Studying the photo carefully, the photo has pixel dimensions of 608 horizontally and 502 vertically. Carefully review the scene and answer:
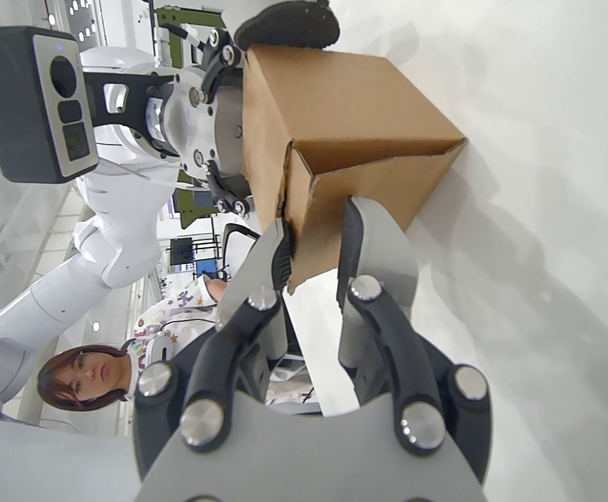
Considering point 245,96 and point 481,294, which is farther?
point 245,96

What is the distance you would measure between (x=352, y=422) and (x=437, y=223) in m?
0.11

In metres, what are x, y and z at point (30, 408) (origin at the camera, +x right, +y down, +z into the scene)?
(-2.844, 1.646, 3.170)

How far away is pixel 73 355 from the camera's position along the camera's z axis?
0.94 m

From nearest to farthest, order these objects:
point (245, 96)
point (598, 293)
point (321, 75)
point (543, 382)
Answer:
point (598, 293), point (543, 382), point (321, 75), point (245, 96)

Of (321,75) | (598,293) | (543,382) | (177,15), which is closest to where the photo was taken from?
(598,293)

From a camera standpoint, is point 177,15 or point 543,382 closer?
point 543,382

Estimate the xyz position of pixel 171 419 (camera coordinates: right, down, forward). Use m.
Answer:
(-0.028, 0.036, 0.068)

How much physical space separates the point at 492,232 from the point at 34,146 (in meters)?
0.20

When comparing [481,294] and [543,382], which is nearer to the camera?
[543,382]

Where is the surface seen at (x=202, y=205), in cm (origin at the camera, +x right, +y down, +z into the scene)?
(-36.6, -16.6, 107.2)

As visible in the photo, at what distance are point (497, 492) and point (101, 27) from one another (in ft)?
23.57

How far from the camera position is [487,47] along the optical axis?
0.10 metres

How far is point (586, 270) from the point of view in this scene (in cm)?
8.4

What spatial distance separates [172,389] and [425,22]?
6.98 inches

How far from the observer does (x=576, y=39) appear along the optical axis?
7.1cm

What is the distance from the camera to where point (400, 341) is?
0.07 m

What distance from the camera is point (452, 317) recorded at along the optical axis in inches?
5.82

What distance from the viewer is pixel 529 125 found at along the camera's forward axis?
0.301ft

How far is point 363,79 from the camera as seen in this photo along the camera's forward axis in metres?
0.13

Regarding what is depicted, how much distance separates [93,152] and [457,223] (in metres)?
0.19

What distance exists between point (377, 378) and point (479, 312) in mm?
80

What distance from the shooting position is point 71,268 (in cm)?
47.2
